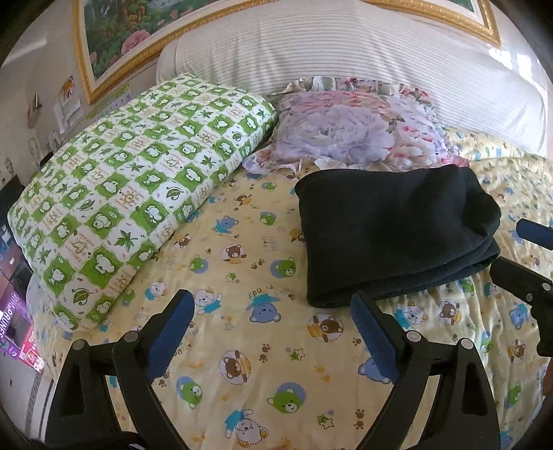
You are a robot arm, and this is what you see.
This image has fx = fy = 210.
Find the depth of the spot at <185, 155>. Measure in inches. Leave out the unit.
12.5
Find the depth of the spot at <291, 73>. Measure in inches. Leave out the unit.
16.5
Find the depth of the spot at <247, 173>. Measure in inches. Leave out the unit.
15.5
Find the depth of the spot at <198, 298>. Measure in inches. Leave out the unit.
8.2
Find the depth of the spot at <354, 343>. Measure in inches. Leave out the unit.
5.9
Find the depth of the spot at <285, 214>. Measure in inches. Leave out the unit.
11.4
